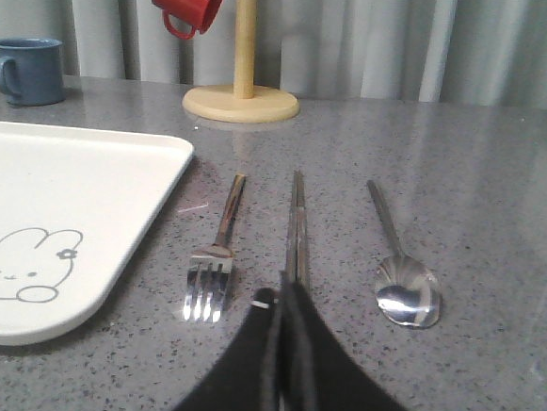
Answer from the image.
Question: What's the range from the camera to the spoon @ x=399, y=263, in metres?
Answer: 0.29 m.

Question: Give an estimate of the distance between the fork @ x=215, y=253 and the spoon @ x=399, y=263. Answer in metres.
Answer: 0.12 m.

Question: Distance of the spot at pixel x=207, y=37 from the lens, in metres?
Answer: 0.66 m.

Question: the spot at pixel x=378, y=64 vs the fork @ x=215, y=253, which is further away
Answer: The spot at pixel x=378, y=64.

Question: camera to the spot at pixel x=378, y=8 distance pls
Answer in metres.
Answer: 0.63 m.

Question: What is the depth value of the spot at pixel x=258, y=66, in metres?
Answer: 0.69 m.

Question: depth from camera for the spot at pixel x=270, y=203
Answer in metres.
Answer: 0.36 m.

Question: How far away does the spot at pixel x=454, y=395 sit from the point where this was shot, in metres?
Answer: 0.20 m.

